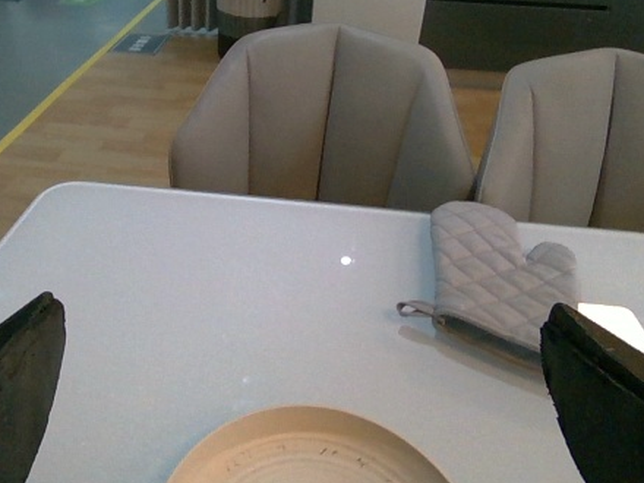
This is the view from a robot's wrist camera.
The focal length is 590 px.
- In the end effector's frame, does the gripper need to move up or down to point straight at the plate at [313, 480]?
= down
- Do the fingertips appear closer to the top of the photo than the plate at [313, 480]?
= yes
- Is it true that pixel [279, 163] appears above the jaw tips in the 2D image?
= yes
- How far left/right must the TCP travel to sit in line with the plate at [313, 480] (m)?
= 0.042 right
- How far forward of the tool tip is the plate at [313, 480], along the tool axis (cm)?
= 19.5
